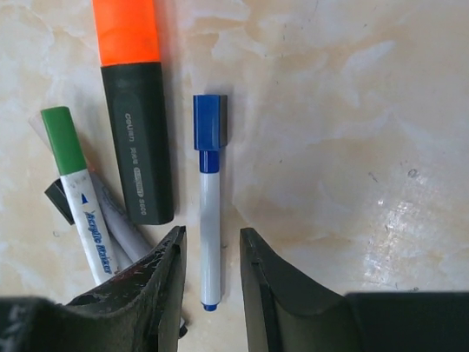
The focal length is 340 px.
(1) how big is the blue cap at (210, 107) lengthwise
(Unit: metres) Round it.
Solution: Estimated 0.03 metres.
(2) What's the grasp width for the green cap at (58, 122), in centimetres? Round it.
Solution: roughly 1 centimetre
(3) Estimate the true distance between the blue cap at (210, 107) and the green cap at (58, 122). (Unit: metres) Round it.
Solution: My estimate is 0.07 metres.
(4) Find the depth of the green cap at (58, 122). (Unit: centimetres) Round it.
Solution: Estimated at 15 centimetres.
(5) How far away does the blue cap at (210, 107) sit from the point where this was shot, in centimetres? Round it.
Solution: I'd say 14 centimetres.
